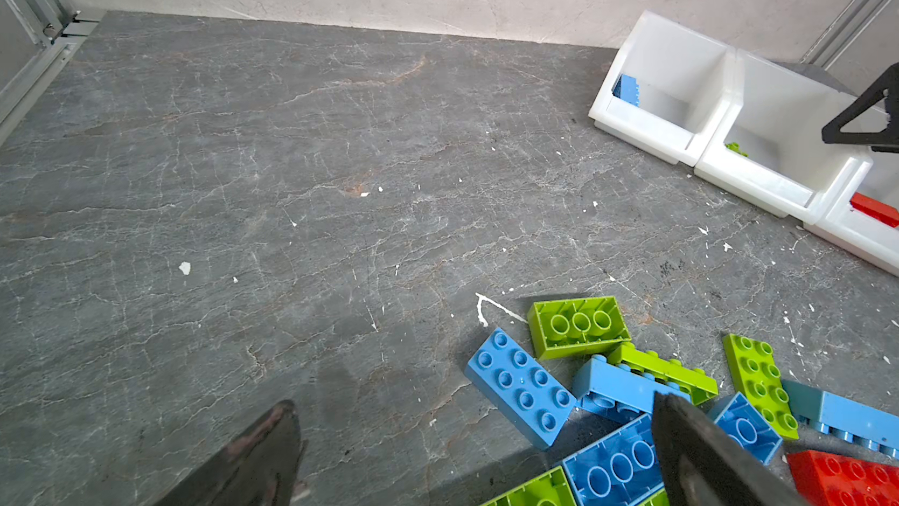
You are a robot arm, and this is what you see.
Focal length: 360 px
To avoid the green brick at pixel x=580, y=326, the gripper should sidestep left.
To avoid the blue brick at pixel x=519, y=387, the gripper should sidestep left.
